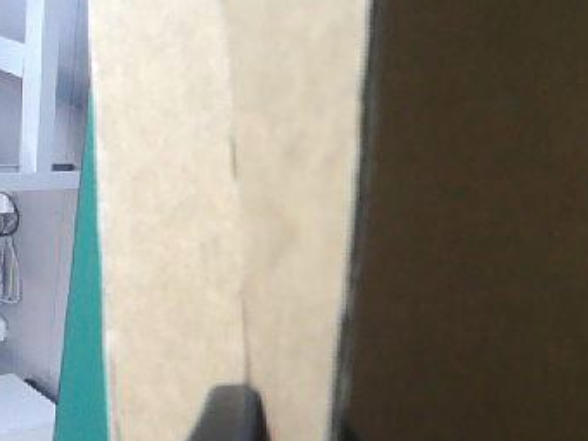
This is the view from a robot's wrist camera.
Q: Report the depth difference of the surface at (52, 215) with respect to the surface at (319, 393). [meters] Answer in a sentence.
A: The surface at (52, 215) sits 2.7 m further back.
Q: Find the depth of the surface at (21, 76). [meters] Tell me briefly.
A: Close to 2.7 m.
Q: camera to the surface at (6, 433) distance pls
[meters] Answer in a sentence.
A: I'd estimate 2.6 m.
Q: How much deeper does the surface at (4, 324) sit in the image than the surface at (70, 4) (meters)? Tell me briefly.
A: Roughly 0.4 m farther from the camera.
